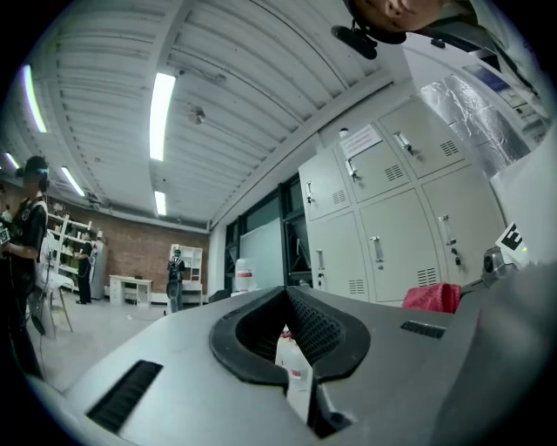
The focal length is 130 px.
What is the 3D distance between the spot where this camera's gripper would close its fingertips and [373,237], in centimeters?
54.7

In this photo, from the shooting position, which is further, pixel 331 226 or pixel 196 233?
pixel 196 233

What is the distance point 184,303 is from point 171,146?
12.646 feet

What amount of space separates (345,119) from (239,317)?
6.074 ft

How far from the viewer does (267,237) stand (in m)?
2.38

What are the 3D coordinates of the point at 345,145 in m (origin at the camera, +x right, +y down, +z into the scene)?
(0.375, -0.451, 0.667)

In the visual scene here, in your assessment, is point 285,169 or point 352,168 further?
point 285,169

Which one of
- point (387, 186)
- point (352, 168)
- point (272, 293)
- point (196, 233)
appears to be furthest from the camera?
point (196, 233)

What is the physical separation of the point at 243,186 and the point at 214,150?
0.97 m

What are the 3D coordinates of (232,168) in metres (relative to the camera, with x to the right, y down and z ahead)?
(-0.903, -0.991, 2.236)

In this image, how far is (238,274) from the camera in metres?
1.64

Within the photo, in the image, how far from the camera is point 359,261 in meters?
0.52

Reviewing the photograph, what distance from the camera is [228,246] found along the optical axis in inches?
141.43

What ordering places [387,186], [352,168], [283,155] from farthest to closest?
[283,155] → [352,168] → [387,186]

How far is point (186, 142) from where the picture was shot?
60.77 inches

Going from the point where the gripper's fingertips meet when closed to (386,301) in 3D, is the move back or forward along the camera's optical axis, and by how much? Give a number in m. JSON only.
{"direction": "forward", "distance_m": 0.285}

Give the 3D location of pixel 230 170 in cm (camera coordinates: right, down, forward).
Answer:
(-96.8, -97.7, 227.4)

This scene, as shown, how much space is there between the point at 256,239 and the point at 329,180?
218.0 centimetres

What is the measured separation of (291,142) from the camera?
169.0cm

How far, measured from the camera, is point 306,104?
1298 mm

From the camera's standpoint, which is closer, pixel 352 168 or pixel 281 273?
pixel 352 168

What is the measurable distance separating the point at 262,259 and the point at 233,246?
1447 mm

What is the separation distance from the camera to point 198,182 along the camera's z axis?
7.951ft

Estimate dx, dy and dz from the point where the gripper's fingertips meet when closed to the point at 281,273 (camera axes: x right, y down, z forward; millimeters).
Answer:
(-16, 738, 1836)

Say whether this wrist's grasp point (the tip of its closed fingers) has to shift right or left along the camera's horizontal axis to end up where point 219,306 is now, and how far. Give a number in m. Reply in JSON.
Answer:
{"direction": "left", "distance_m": 0.046}

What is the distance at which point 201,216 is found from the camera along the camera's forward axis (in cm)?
386.7

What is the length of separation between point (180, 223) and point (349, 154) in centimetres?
466.5
